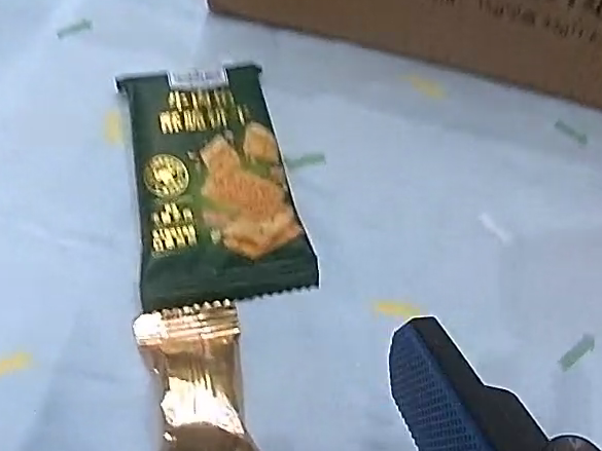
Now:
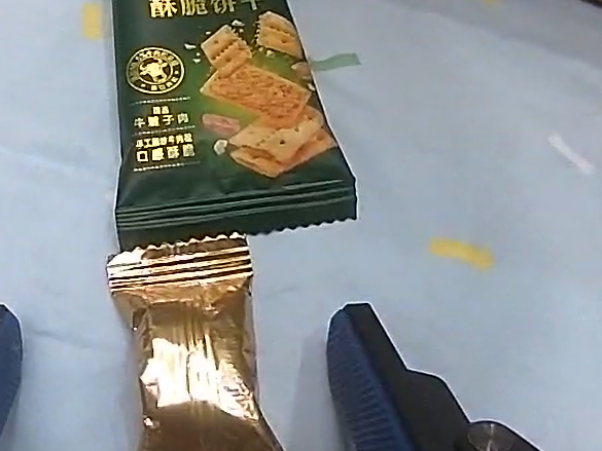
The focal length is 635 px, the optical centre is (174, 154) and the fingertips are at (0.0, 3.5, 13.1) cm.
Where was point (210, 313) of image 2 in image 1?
[209, 359]
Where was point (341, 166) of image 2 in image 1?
[306, 248]
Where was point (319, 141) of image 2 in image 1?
[290, 229]
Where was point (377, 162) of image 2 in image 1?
[335, 241]
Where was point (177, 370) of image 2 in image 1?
[186, 399]
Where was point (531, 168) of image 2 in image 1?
[461, 239]
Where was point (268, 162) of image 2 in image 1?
[251, 247]
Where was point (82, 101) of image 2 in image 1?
[109, 196]
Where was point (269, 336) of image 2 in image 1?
[251, 375]
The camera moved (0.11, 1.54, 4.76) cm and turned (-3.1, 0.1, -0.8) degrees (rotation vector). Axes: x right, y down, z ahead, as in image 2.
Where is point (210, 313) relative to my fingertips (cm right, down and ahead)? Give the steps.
In image 1: (209, 359)
Lens distortion: small
Corrected for the turn = (209, 359) rotated by (3.1, -0.1, 0.8) degrees = (205, 322)
Shift in y = 322 - 313 = 9 px, too small to triangulate
Estimated depth ~ 12.0 cm
Right of the camera = (x - centre x) * depth / focal length = (210 - 174) * 12.0 / 635 = 0.7 cm
Down from the camera = (y - centre y) * depth / focal length = (313 - 154) * 12.0 / 635 = 3.0 cm
Offset = (right, down, depth) - fingertips = (0.7, 3.0, 12.0) - (0.0, 3.5, 13.1) = (0.7, -0.5, -1.1) cm
Would the fingertips close on that exact spot? yes
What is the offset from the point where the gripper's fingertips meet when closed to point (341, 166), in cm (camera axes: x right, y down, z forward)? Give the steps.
In image 1: (306, 248)
Lens distortion: small
Corrected for the turn = (306, 248) rotated by (3.1, -0.1, 0.8) degrees = (303, 215)
Shift in y = 215 - 166 = 49 px
Pixels from centre = 215 - 154 = 61 px
Depth = (focal length * move down - pixels from centre * move ahead) / shift = (635 * 1.54 - 61 * 4.76) / 49 = (977.9 - 290.36) / 49 = 687.54 / 49 = 14.0 cm
Right of the camera = (x - centre x) * depth / focal length = (341 - 174) * 14.0 / 635 = 3.7 cm
Down from the camera = (y - centre y) * depth / focal length = (166 - 154) * 14.0 / 635 = 0.3 cm
Offset = (right, down, depth) - fingertips = (3.7, 0.3, 14.0) - (0.0, 3.5, 13.1) = (3.7, -3.2, 0.9) cm
Would the fingertips close on that exact spot? no
